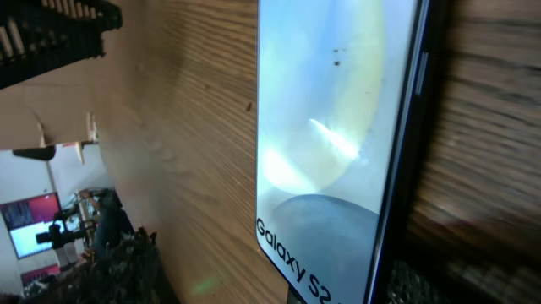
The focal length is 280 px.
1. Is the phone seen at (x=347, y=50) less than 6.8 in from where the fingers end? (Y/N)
Y
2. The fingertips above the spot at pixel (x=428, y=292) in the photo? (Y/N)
Y
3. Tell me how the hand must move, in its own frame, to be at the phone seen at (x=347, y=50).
right by 0.9 in; up by 2.5 in; forward by 0.6 in
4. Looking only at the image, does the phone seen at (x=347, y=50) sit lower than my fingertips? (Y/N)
N
